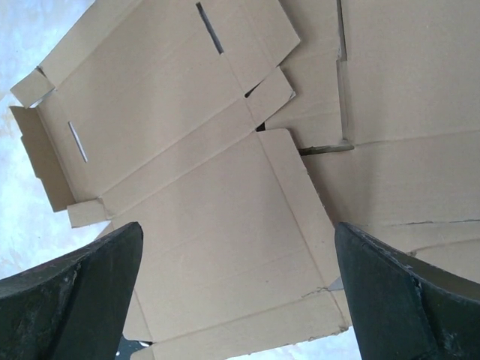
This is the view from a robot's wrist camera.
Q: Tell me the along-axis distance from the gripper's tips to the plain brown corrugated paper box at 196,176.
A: 0.118m in the pointing direction.
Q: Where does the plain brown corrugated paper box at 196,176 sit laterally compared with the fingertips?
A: Probably 0.042m left.
